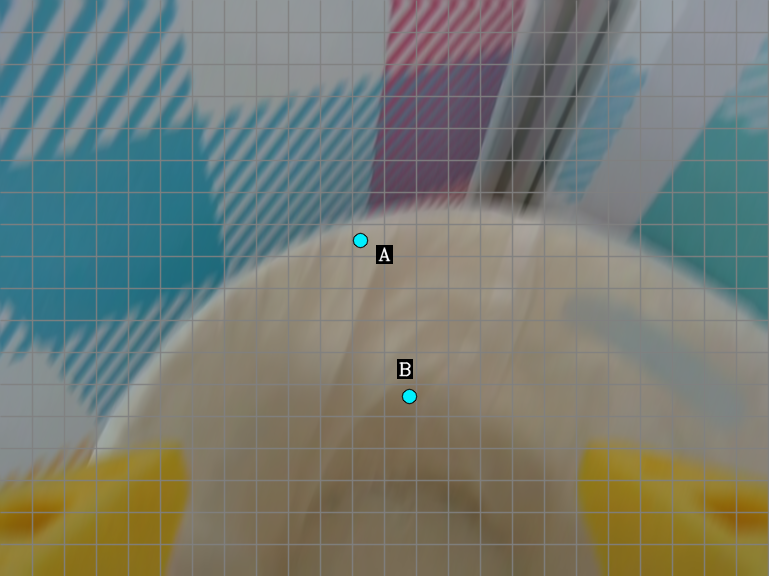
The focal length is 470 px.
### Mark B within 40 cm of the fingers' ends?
Yes

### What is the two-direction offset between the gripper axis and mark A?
Correction is 0.8 cm to the left and 0.1 cm up.

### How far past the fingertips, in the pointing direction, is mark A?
Looks like 12.7 cm.

